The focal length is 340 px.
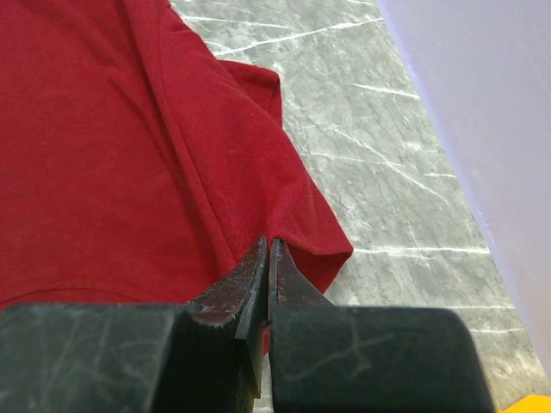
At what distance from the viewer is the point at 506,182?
0.260 m

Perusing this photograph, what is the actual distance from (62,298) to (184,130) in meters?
0.121

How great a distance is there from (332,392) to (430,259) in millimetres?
260

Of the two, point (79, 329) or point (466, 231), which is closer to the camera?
point (79, 329)

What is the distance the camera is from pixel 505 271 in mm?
273

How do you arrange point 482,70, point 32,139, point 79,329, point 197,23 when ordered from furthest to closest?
point 197,23, point 482,70, point 32,139, point 79,329

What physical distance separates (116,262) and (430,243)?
0.744 ft

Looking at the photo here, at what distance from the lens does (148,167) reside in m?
0.225

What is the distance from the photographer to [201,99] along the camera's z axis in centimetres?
21.2

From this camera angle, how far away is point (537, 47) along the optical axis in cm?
22.0

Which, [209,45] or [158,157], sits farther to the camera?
[209,45]

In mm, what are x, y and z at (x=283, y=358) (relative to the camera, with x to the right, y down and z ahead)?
(0, 14, 31)

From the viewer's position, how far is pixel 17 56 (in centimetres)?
22.8

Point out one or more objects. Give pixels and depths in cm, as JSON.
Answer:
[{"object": "shirt", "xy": [112, 155], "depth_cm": 22.1}]

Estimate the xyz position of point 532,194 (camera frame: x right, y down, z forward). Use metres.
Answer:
(0.182, -0.007, 0.244)

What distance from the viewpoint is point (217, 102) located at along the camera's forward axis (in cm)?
20.9

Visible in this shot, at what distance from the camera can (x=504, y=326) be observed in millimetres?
260

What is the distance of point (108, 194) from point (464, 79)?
283 millimetres
